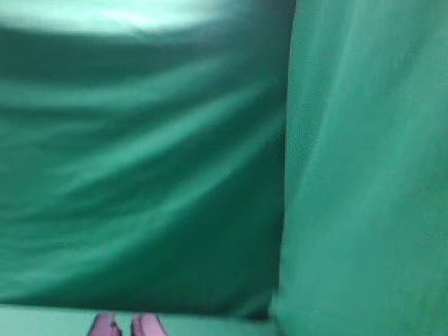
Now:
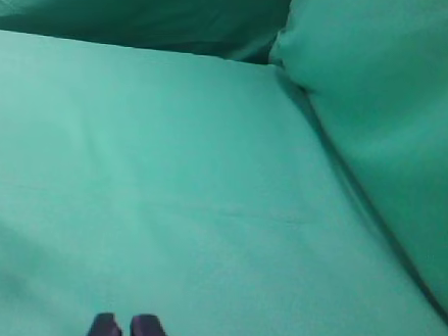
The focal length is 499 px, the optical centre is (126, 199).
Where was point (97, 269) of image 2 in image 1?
out of view
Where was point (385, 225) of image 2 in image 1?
out of view
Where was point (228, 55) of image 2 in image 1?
[229, 313]
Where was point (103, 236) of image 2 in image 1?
out of view
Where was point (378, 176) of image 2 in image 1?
out of view
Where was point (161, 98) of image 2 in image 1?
out of view
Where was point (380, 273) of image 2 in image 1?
out of view
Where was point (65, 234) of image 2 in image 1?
out of view
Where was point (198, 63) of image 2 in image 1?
[203, 333]
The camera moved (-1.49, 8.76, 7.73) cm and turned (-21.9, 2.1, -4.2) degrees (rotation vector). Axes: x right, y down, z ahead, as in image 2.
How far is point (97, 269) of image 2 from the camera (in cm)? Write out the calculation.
Same point in image 1: out of view, so can't triangulate
Estimated depth ≈ 31.6 cm
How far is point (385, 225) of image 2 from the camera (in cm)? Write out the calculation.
Same point in image 1: out of view, so can't triangulate
Estimated depth ≈ 37.4 cm
